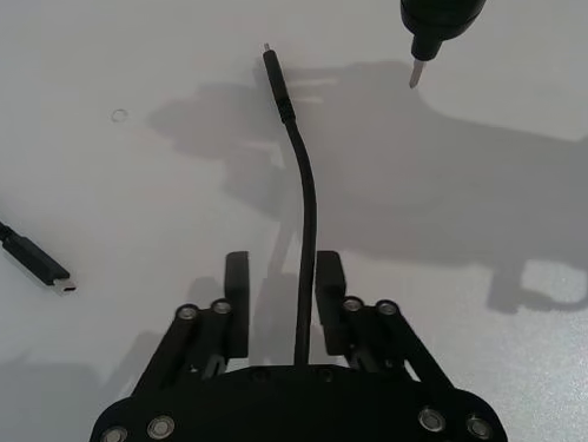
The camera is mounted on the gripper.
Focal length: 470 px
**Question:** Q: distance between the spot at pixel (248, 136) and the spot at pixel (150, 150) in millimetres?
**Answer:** Estimated: 46 mm.

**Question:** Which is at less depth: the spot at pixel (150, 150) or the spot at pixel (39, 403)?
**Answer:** The spot at pixel (39, 403) sits closer.

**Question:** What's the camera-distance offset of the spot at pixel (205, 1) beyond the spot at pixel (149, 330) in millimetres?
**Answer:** Close to 80 mm.

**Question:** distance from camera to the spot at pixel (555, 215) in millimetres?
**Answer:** Maybe 220 mm.

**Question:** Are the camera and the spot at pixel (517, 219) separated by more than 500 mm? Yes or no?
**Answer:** No

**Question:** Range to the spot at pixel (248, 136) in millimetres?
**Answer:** The camera is 221 mm from the spot at pixel (248, 136).

